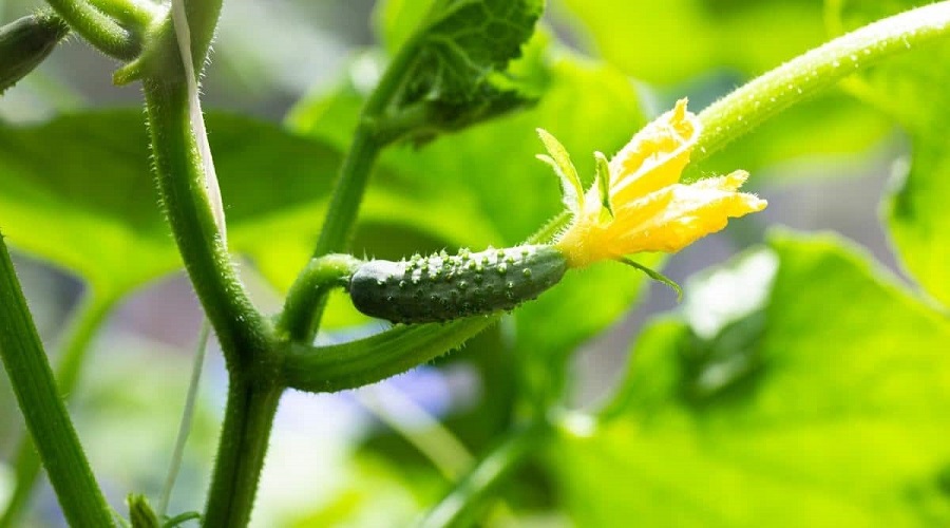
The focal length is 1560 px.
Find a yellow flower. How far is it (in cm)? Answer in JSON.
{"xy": [646, 194], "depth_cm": 27.9}
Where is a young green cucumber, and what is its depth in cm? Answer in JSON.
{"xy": [455, 283], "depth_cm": 27.3}
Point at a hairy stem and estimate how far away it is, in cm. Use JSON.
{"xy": [355, 178], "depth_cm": 34.6}
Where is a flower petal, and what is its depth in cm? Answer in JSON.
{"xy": [684, 215], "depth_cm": 27.5}
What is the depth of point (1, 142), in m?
0.450
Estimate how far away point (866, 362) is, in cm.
51.0
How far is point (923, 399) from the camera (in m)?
0.503
